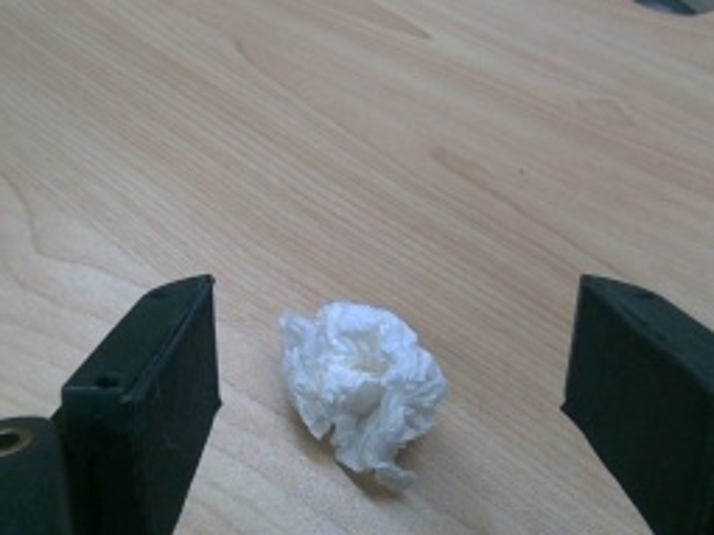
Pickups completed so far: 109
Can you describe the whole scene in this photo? A crumpled white wad that looks like tissue or paper rests on a light wood-grain surface. Two dark gripper fingers reach in from the left and right, with the wad between them. The rest of the surface is mostly bare, apart from a dark, partly visible shape at the top right corner.
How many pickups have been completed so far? 109 pickups have been completed so far.
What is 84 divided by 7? It's 12.
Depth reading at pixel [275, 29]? 24.6cm
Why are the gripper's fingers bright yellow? The gripper's fingers aren't yellow; they are black or very dark.
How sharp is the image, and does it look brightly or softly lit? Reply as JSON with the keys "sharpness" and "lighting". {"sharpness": "slightly soft", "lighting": "soft"}
